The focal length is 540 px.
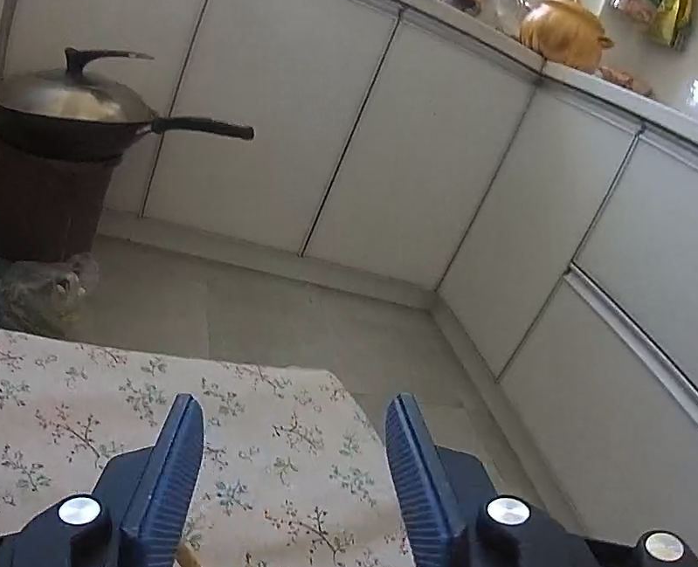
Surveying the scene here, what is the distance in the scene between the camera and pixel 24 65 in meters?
0.903

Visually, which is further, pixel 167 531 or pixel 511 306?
pixel 511 306

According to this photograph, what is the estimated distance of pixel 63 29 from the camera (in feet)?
2.930

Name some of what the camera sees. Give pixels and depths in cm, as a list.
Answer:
- lidded wok (89, 109): 75.5 cm
- floral tablecloth (18, 432): 37.5 cm
- white cabinets (298, 126): 115.1 cm

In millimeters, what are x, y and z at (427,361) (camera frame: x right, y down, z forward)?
(196, 191, 1316)

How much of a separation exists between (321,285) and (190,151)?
49.4 cm

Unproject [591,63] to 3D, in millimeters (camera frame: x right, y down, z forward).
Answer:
(605, -530, 1146)

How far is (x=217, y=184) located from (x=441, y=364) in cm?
69.5

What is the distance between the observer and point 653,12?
1.320 metres

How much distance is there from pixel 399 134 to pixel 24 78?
0.817m

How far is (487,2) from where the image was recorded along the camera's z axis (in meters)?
1.483

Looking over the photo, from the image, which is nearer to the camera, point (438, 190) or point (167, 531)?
point (167, 531)

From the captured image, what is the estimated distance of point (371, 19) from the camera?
106.1 cm

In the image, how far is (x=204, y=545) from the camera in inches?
14.65

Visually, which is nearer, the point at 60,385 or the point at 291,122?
the point at 60,385

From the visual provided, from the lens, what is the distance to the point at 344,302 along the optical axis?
1405 mm

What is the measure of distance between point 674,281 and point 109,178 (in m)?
1.016

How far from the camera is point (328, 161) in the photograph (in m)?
1.213
